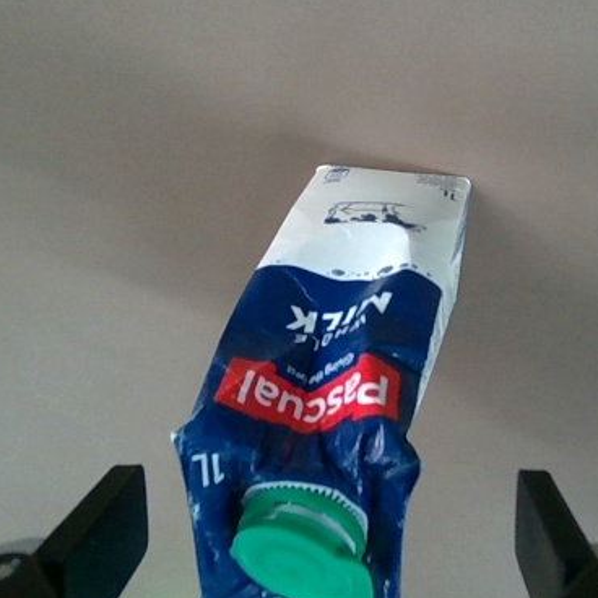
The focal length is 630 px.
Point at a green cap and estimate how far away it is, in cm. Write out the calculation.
Pixel: (298, 545)
Endpoints: (235, 541), (363, 550)
Apparent size = sqrt((363 - 235)^2 + (550 - 541)^2) = 128 px
True size: about 3.0 cm
Distance from the camera = focal length * true size / apparent size = 630 * 3.0 / 128 = 14.8 cm
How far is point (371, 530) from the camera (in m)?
0.143
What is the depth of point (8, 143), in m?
0.327
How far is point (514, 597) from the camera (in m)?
0.435
